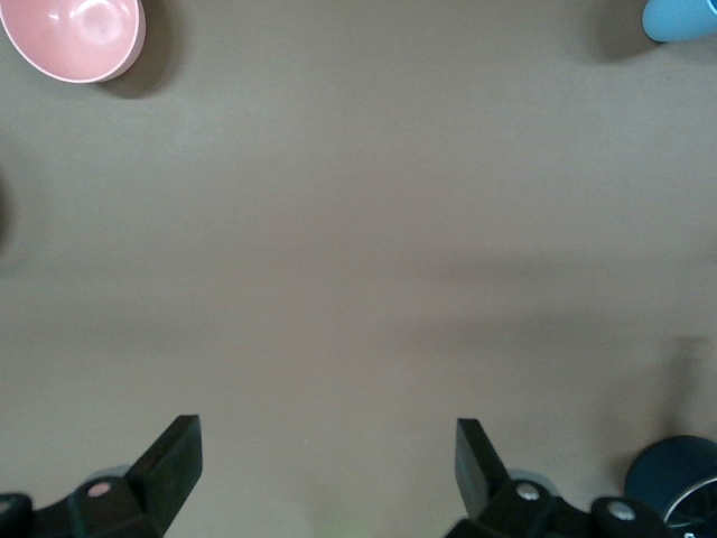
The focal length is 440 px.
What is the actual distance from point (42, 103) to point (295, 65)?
0.963ft

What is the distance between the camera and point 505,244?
0.528m

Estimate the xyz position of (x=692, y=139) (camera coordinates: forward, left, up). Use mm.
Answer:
(501, -387, 153)

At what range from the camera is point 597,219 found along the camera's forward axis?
1.711 feet

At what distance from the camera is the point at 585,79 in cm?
48.6

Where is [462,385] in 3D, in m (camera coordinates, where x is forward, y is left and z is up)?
(0.571, -0.133, -0.151)

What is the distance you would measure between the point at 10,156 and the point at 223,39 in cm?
28.7

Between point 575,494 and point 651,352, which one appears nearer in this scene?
point 651,352

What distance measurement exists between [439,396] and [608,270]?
0.266m

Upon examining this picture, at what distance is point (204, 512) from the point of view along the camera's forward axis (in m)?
0.617

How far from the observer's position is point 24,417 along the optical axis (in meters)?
0.580

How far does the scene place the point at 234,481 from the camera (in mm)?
605

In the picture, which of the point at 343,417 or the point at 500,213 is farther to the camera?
the point at 343,417

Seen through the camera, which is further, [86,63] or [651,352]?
[651,352]

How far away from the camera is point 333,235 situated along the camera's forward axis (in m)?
0.522

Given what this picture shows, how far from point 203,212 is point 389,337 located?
0.903 feet

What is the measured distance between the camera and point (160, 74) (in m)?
0.482

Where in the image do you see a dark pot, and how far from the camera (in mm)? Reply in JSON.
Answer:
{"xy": [676, 479], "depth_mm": 527}
